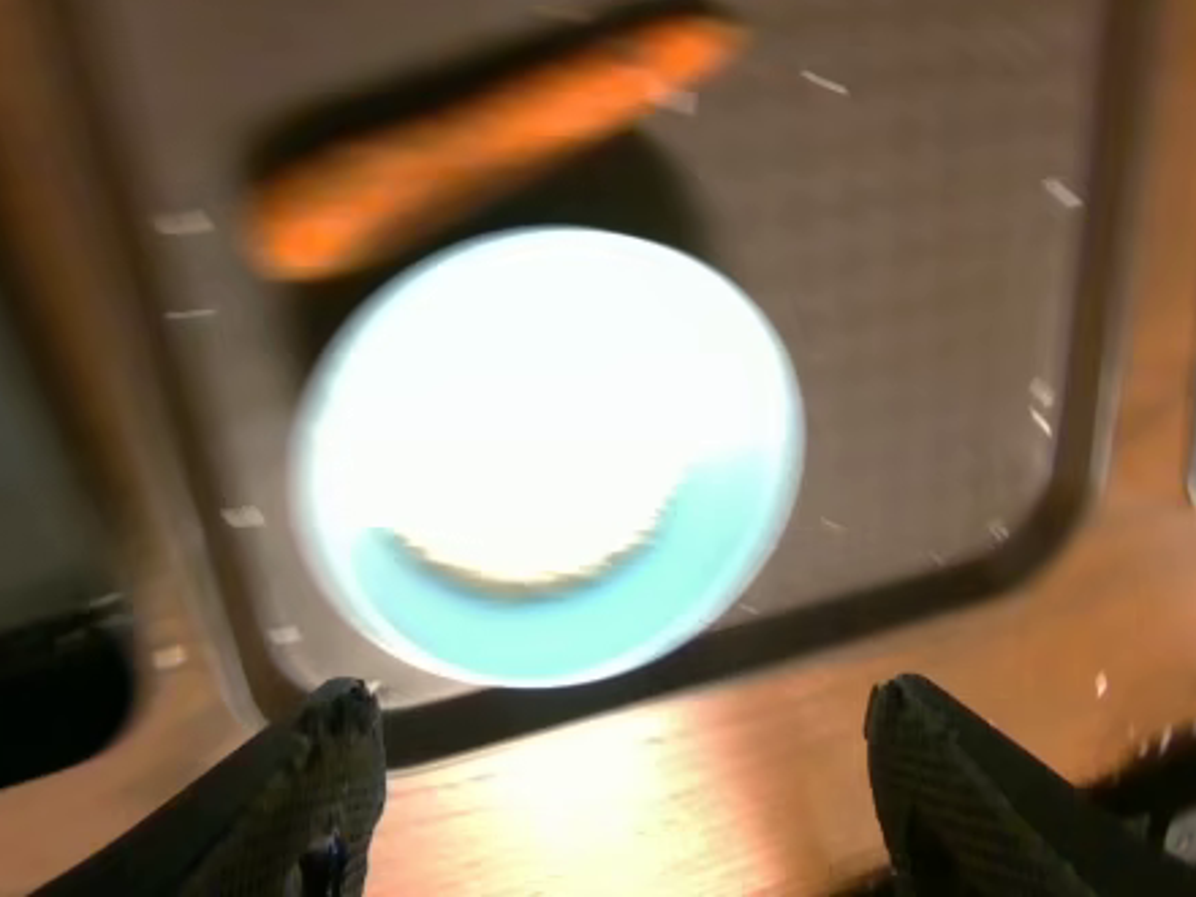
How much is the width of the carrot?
0.024 m

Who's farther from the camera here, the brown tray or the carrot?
the brown tray

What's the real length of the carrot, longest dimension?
0.134 m

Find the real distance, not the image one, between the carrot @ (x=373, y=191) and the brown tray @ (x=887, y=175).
0.152 m

